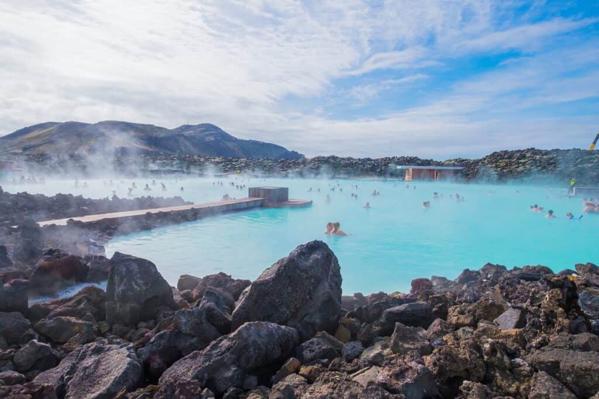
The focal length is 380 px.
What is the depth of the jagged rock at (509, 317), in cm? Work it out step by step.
Edges: (494, 320), (526, 320)
Real span ~ 24.2 cm
Span in the image = 526 - 494 = 32 px
Depth = focal length * real span / span in the image = 380 * 24.2 / 32 = 287.4 cm
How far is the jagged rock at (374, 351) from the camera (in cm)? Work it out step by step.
Edges: (360, 360), (390, 341)
Real span ~ 24.4 cm
Span in the image = sqrt((390 - 360)**2 + (360 - 341)**2) = 36 px
Depth = focal length * real span / span in the image = 380 * 24.4 / 36 = 257.6 cm
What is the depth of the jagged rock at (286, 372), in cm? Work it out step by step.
Edges: (298, 359), (273, 383)
Real span ~ 22.3 cm
Span in the image = sqrt((298 - 273)**2 + (383 - 359)**2) = 35 px
Depth = focal length * real span / span in the image = 380 * 22.3 / 35 = 242.1 cm
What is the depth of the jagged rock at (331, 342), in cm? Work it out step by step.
Edges: (317, 332), (342, 349)
Real span ~ 22.4 cm
Span in the image = sqrt((342 - 317)**2 + (349 - 332)**2) = 30 px
Depth = focal length * real span / span in the image = 380 * 22.4 / 30 = 283.7 cm
